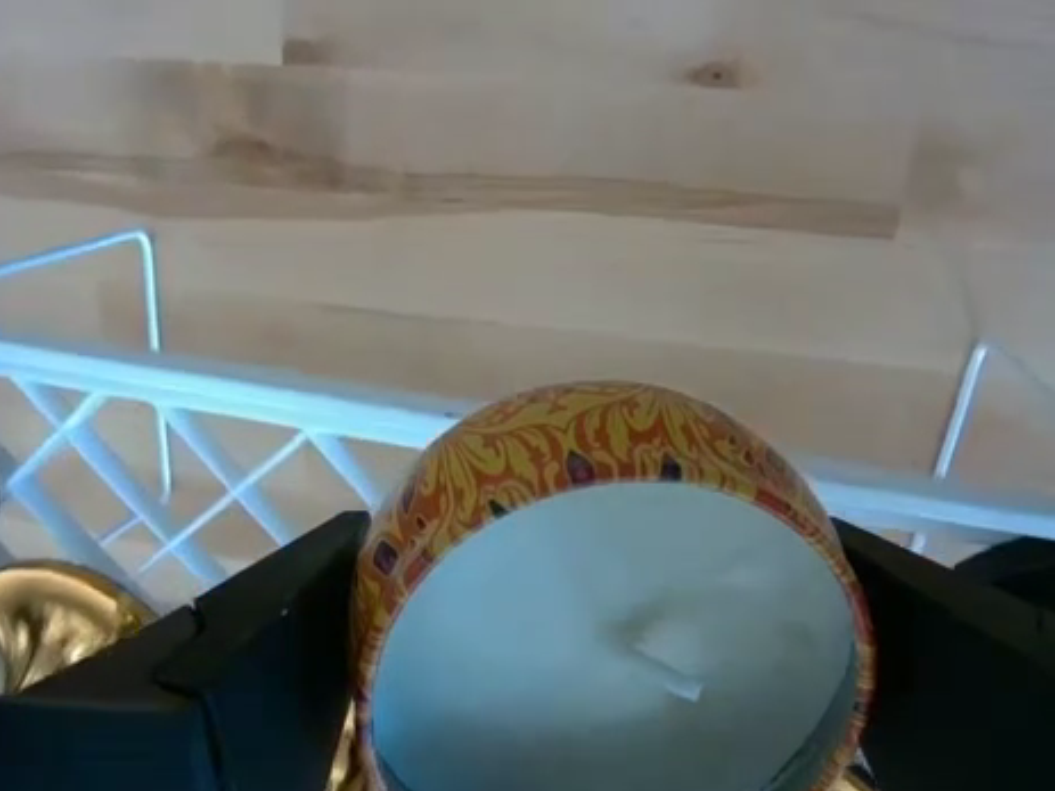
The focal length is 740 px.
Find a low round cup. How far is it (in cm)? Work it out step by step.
Pixel: (614, 614)
Edge pixels: (352, 601), (862, 601)
Size in pixels = 862 − 352 = 510 px
True size ≈ 5.8 cm
Depth = focal length × true size ÷ size in pixels = 740 × 5.8 ÷ 510 = 8.4 cm
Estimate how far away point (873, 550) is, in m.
0.092
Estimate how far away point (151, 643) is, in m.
0.067
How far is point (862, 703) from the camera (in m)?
0.085
